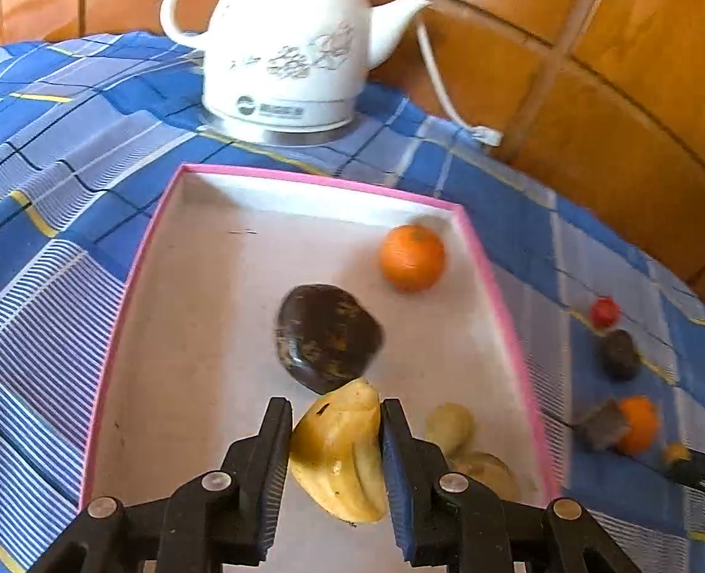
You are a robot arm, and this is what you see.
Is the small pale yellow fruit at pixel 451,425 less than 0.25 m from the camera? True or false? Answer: true
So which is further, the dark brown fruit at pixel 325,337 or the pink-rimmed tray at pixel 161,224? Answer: pink-rimmed tray
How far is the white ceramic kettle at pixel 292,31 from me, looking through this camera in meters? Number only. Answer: 0.237
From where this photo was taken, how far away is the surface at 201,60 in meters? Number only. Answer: 0.393
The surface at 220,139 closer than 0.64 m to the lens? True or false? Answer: true
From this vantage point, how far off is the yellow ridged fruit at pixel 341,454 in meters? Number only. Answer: 0.096
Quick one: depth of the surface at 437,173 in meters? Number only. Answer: 0.338
